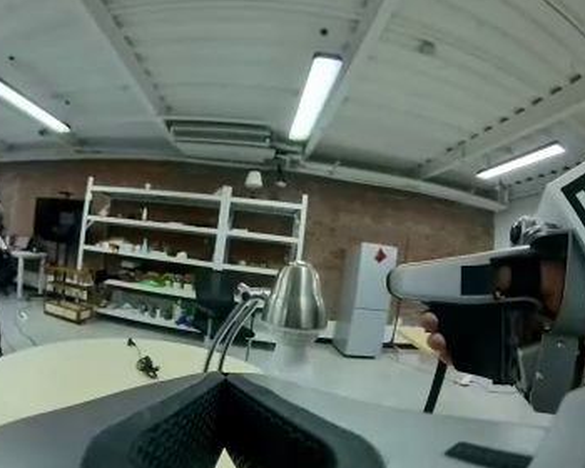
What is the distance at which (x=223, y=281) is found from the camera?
8.766ft

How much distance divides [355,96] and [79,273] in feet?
12.602

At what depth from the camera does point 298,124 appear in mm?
2426

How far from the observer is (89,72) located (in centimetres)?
177.7

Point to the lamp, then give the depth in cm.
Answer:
(291,301), 21.1 cm

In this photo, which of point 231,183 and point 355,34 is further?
point 231,183

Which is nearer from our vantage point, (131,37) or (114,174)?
(131,37)

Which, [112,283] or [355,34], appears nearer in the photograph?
[355,34]

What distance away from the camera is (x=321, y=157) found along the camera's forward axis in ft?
13.056

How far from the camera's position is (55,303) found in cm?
225.7

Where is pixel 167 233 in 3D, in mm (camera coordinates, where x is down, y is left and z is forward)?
(-28, 1739, 3264)

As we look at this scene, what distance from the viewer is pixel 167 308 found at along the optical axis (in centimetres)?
291.0

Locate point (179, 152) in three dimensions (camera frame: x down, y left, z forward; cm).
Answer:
(-127.2, 165.2, 348.7)

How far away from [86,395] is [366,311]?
10.662 ft

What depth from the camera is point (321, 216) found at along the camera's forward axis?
12.554 ft

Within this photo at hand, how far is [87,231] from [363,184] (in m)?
4.317

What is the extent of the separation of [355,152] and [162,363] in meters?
3.799

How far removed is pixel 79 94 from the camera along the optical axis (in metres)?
2.067
